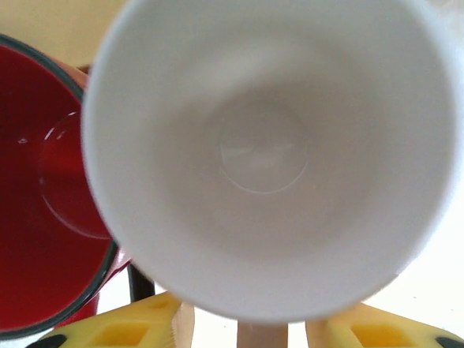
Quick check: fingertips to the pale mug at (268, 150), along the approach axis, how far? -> ~7.6 centimetres.
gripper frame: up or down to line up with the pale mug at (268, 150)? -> Up.
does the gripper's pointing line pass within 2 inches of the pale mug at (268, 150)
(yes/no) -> Yes.
